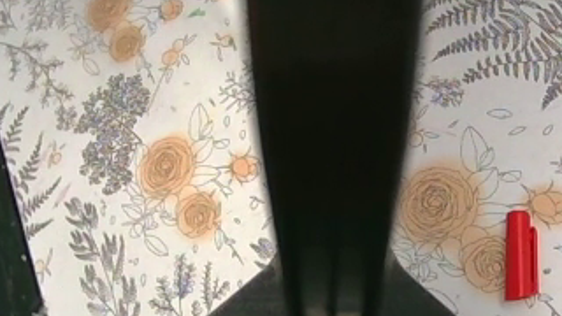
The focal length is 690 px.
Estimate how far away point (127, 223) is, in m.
0.42
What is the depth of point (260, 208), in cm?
38.8
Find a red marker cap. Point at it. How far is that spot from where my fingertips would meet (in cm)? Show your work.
Where the fingertips would meet: at (338, 228), depth ≈ 14.9 cm
Red marker cap: at (522, 276), depth ≈ 31.2 cm
Ahead = object depth − fingertip depth = 31.2 − 14.9 = 16.3 cm
Right of the fingertips ≈ 8.2 cm
Down from the fingertips ≈ 4.3 cm
Distance = √(ahead² + right² + down²) = √(16.3² + 8.2² + 4.3²) = 18.7 cm
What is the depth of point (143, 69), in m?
0.46
